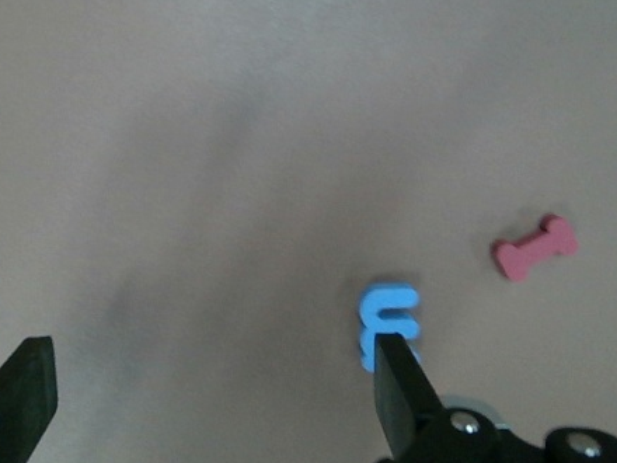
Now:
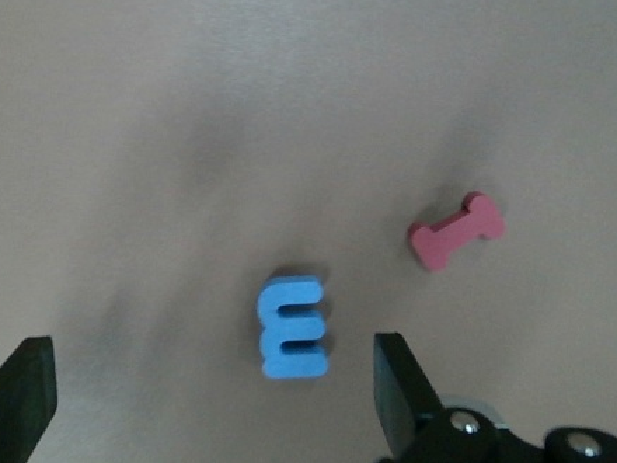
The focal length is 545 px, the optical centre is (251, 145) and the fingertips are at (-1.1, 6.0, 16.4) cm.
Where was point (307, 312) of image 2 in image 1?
[401, 314]
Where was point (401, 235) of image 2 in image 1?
[485, 249]
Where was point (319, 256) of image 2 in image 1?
[412, 265]
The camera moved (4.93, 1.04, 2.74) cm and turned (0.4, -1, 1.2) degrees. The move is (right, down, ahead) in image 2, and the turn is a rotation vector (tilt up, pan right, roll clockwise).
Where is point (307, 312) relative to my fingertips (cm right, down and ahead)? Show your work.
Match in image 1: (401, 314)
Lens distortion: small
Corrected for the turn = (401, 314) rotated by (-0.4, 1, -1.2) degrees = (415, 316)
Shift in x = 415 - 307 = 108 px
Pixels from centre = 415 - 251 = 164 px
Depth = (focal length × move right - pixels from centre × move ahead) / shift = (545 × 4.93 - 164 × 2.74) / 108 = (2686.85 - 449.36) / 108 = 2237.49 / 108 = 20.7 cm
Right of the camera = (x - centre x) × depth / focal length = (307 - 251) × 20.7 / 545 = 2.1 cm
Down from the camera = (y - centre y) × depth / focal length = (312 - 145) × 20.7 / 545 = 6.3 cm
Offset = (right, down, depth) - fingertips = (2.1, 6.3, 20.7) - (-1.1, 6.0, 16.4) = (3.2, 0.3, 4.3) cm
Between the fingers? no
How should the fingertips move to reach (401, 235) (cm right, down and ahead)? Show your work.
Match in image 1: (485, 249)
Lens distortion: small
Corrected for the turn = (485, 249) rotated by (-0.4, 1, -1.2) degrees = (499, 249)
Shift in x = 499 - 401 = 98 px
Pixels from centre = 499 - 251 = 248 px
Depth = (focal length × move right - pixels from centre × move ahead) / shift = (545 × 4.93 - 248 × 2.74) / 98 = (2686.85 - 679.52) / 98 = 2007.33 / 98 = 20.5 cm
Right of the camera = (x - centre x) × depth / focal length = (401 - 251) × 20.5 / 545 = 5.6 cm
Down from the camera = (y - centre y) × depth / focal length = (235 - 145) × 20.5 / 545 = 3.4 cm
Offset = (right, down, depth) - fingertips = (5.6, 3.4, 20.5) - (-1.1, 6.0, 16.4) = (6.7, -2.6, 4.1) cm
Between the fingers? no
